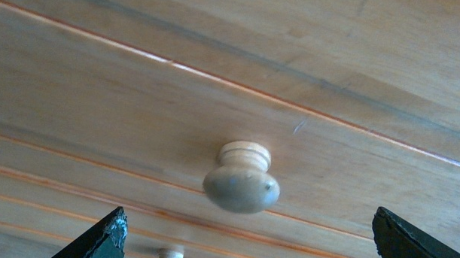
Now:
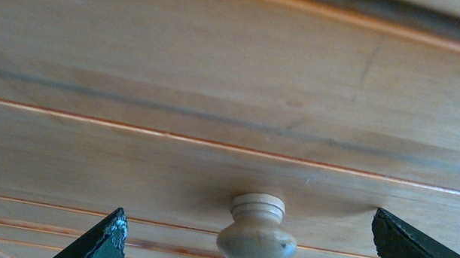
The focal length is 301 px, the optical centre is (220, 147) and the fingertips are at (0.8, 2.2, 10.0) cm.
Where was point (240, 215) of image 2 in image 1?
[228, 160]
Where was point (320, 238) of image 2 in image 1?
[298, 203]
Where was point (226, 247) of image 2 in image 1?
[211, 189]
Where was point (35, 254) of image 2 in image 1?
[10, 212]
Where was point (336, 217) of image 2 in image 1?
[317, 176]
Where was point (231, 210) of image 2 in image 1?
[219, 159]
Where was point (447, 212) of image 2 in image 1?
[418, 176]
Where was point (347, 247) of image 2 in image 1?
[323, 216]
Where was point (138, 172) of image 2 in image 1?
[134, 108]
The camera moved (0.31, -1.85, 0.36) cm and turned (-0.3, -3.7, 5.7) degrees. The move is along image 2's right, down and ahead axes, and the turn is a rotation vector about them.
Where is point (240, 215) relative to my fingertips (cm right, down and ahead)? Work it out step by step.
In image 1: (228, 160)
Lens distortion: small
Corrected for the turn = (228, 160) rotated by (0.3, 3.7, -5.7) degrees = (249, 157)
Parallax in y = 157 − 215 = -58 px
Pixels from centre = 157 − 147 = 10 px
Depth = (focal length × move down − pixels from centre × move ahead) ÷ parallax = (301 × (-1.85) − 10 × 0.36) ÷ (-58) = (-556.85 − 3.6) ÷ (-58) = -560.45 ÷ (-58) = 9.7 cm
Right of the camera = (x − centre x) × depth ÷ focal length = (240 − 220) × 9.7 ÷ 301 = 0.6 cm
Down from the camera = (y − centre y) × depth ÷ focal length = (215 − 147) × 9.7 ÷ 301 = 2.2 cm
From the fingertips = (right, down, depth) − fingertips = (0.6, 2.2, 9.7) − (0.8, 2.2, 10.0) = (-0.2, 0.0, -0.3) cm
Would the fingertips close on that exact spot? yes
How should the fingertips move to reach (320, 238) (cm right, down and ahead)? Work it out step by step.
In image 1: (298, 203)
Lens distortion: small
Corrected for the turn = (298, 203) rotated by (0.3, 3.7, -5.7) degrees = (324, 193)
Parallax in y = 193 − 238 = -45 px
Pixels from centre = 193 − 147 = 46 px
Depth = (focal length × move down − pixels from centre × move ahead) ÷ parallax = (301 × (-1.85) − 46 × 0.36) ÷ (-45) = (-556.85 − 16.56) ÷ (-45) = -573.41 ÷ (-45) = 12.7 cm
Right of the camera = (x − centre x) × depth ÷ focal length = (320 − 220) × 12.7 ÷ 301 = 4.2 cm
Down from the camera = (y − centre y) × depth ÷ focal length = (238 − 147) × 12.7 ÷ 301 = 3.8 cm
From the fingertips = (right, down, depth) − fingertips = (4.2, 3.8, 12.7) − (0.8, 2.2, 10.0) = (3.4, 1.6, 2.7) cm
Would the fingertips close on that exact spot? no
